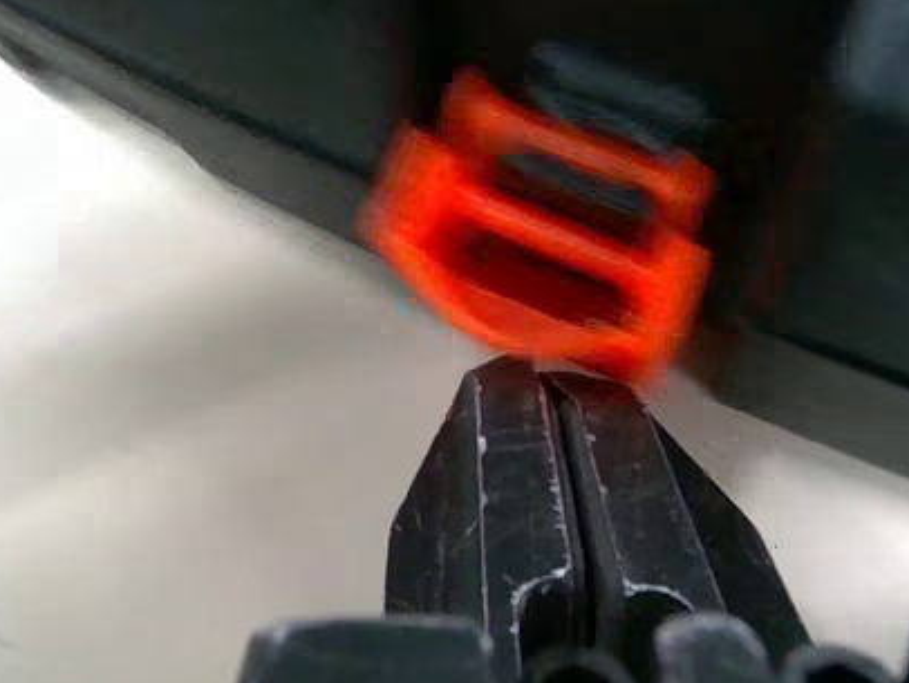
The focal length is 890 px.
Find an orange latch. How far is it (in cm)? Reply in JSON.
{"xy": [504, 236], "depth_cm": 7.7}
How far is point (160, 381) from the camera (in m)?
0.116
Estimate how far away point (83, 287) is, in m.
0.123
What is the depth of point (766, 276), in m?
0.071
